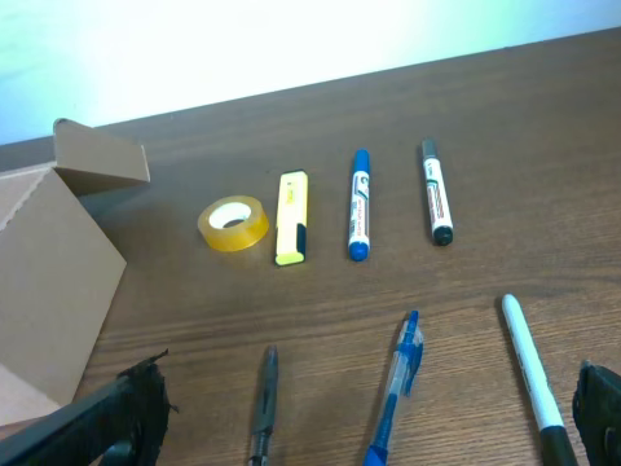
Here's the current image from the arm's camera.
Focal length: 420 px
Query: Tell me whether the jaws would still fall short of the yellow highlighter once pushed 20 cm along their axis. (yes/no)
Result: Yes
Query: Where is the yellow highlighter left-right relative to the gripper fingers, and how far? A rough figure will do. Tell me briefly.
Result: 7 cm to the left to line up with the yellow highlighter.
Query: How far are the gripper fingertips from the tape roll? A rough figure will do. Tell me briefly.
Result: I estimate 28 cm.
